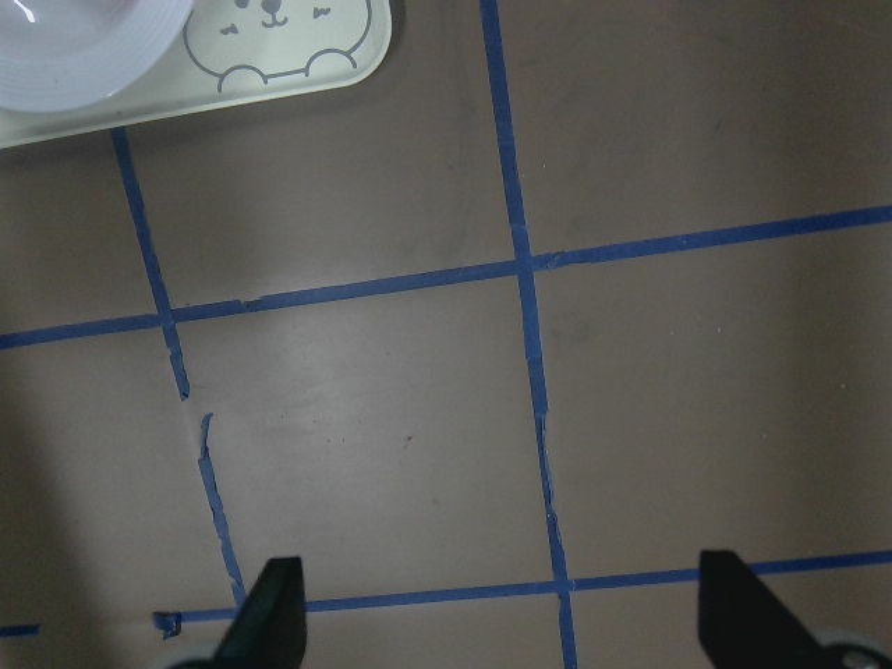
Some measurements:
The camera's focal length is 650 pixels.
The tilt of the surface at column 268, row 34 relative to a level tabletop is 1 deg.
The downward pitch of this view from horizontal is 75 deg.
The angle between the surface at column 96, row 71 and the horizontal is 34 deg.
